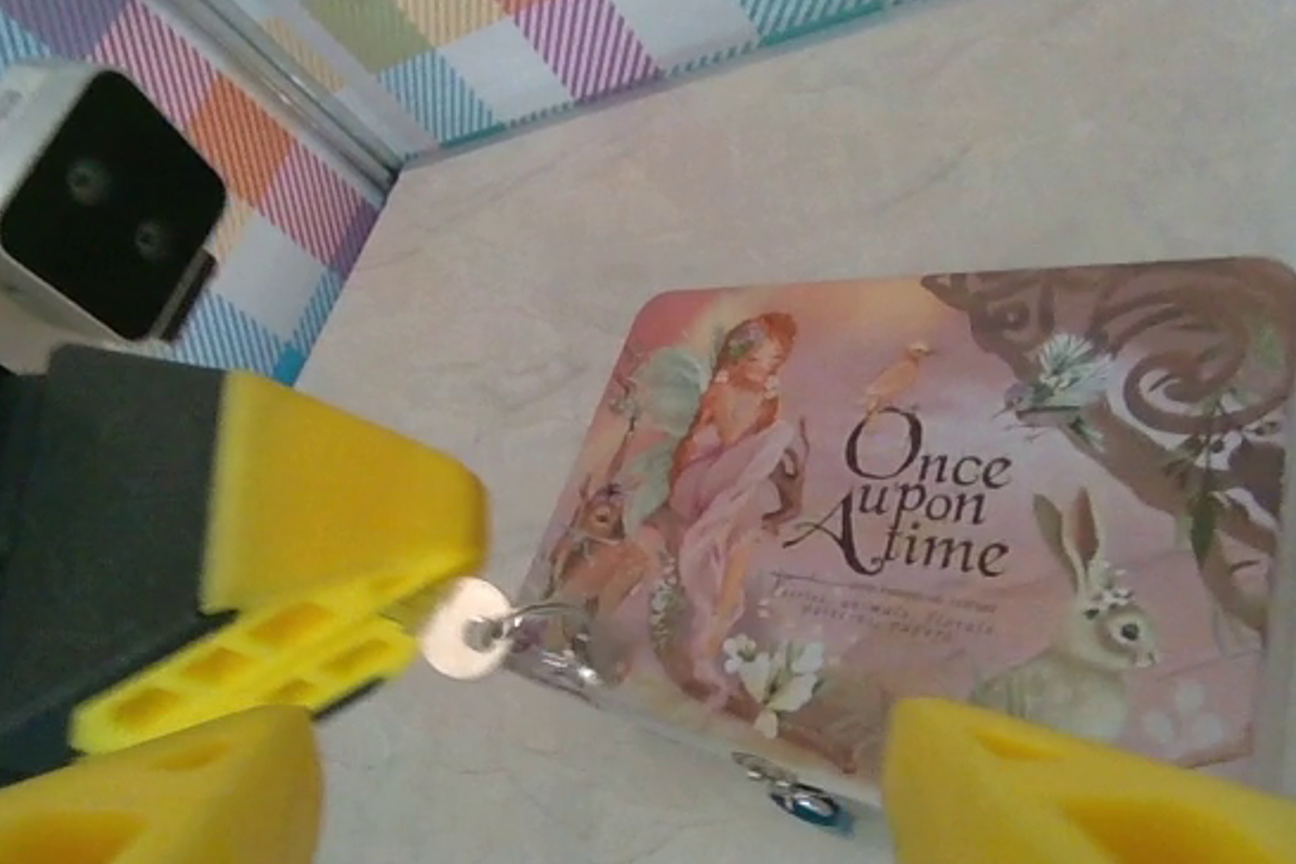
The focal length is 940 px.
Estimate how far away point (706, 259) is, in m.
0.552
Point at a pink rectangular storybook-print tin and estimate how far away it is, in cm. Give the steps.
Location: (953, 516)
Edge pixels: (534, 555), (1281, 515)
Size in pixels = √((1281 − 534)² + (555 − 515)²) = 748 px
Real size ≈ 24.7 cm
Distance from the camera = focal length × real size / size in pixels = 940 × 24.7 / 748 = 31.0 cm
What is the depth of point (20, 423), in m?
0.141
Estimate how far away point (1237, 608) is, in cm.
22.9
